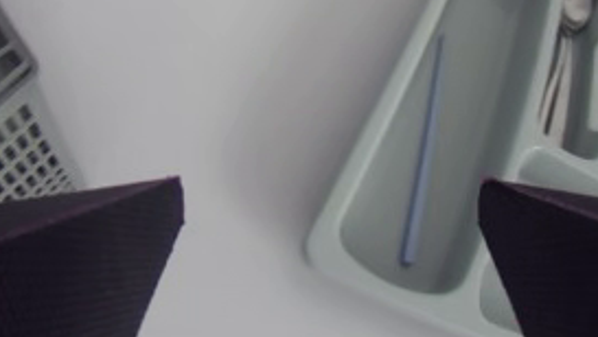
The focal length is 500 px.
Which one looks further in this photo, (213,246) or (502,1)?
(502,1)

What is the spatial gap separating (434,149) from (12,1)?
0.32m

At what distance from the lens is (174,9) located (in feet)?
1.07

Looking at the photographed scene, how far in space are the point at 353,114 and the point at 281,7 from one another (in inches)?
3.86

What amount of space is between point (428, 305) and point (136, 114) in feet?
0.65

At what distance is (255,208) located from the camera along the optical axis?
0.28m

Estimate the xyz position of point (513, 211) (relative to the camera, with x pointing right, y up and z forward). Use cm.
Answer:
(4.1, -1.0, 9.0)

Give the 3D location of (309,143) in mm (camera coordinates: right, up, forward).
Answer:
(7, 15, 303)

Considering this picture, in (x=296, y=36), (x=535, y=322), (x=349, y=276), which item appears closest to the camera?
(x=535, y=322)

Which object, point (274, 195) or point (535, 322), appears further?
point (274, 195)

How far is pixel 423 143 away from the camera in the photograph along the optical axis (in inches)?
12.31

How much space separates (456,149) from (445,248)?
0.07 meters

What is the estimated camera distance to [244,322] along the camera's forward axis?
0.25 meters

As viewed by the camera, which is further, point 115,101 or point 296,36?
point 296,36

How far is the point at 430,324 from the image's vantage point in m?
0.24

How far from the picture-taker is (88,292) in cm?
7.0

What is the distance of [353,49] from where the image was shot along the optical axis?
0.34 metres

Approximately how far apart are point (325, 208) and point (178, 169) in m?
0.09

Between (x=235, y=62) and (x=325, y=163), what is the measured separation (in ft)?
0.29

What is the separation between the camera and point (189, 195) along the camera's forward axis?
0.911 feet

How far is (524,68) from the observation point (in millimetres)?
311

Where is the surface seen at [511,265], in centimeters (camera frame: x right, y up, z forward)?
(4.1, -2.1, 9.0)

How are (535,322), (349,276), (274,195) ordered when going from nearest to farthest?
(535,322) → (349,276) → (274,195)
